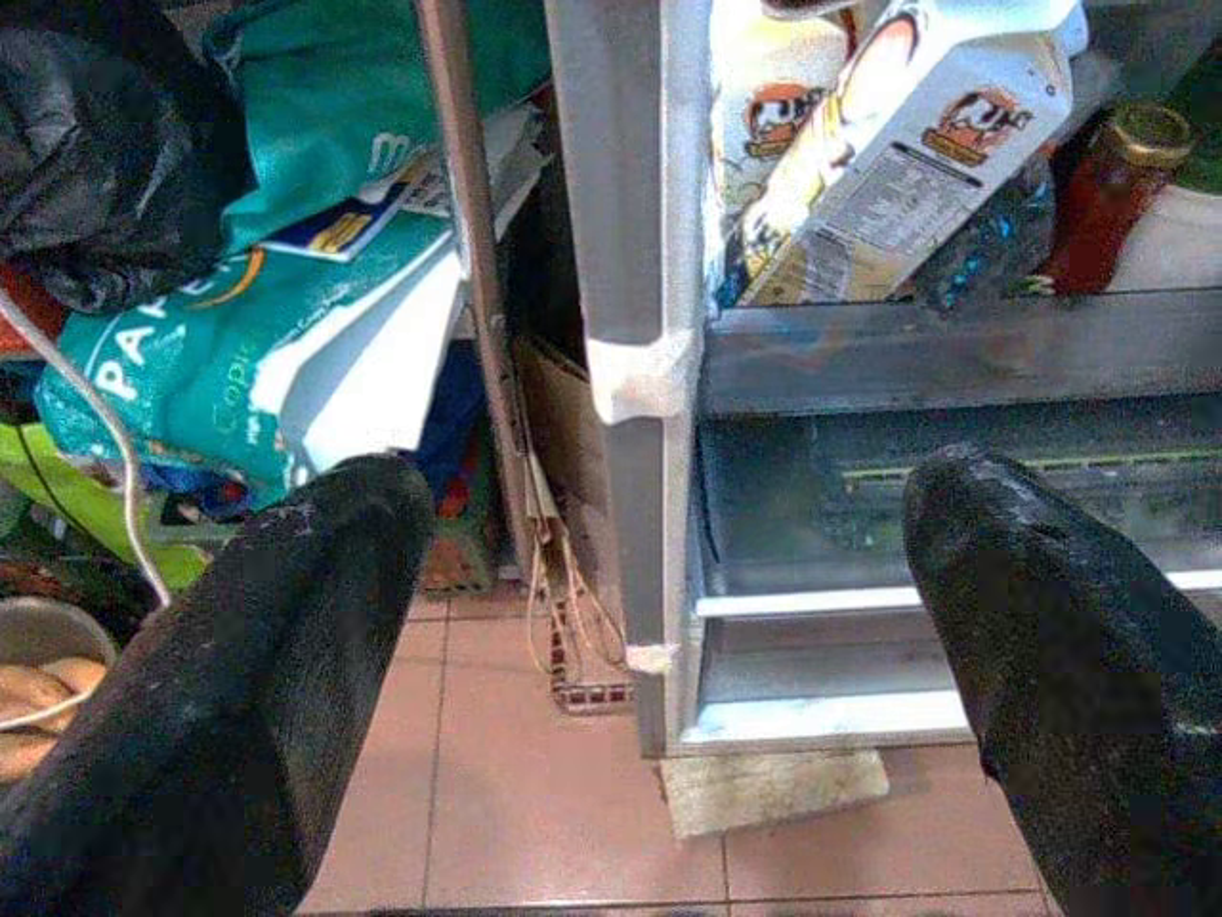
- Tell me if the red-filled jar would slide into a 1 in opening without touching the sides.
- nope
- Tell me the distance between the camera and the milk carton at 957,86.
- 12.3 in
- Tell me how far into the scene the red-filled jar sits, measured from the camera.
- 13.8 in
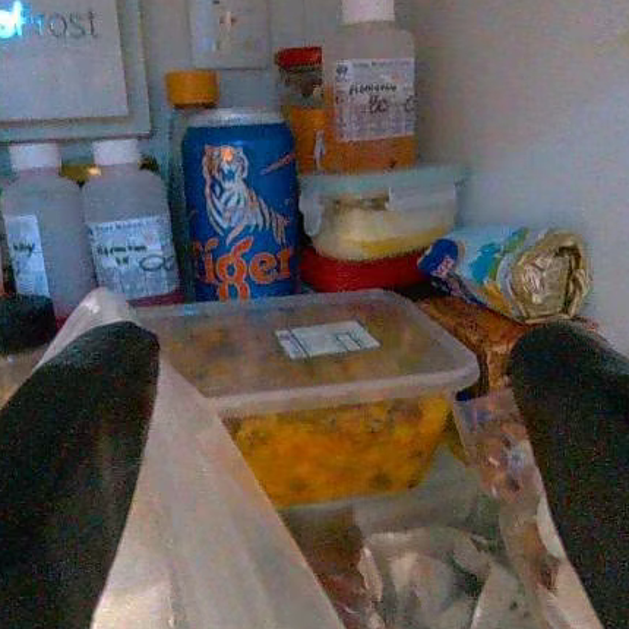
- Tell me the distance between the camera and the yellow food box at 329,388.
- 9.2 in
- Tell me how far into the scene the foil packet sits, measured from the camera.
- 10.7 in
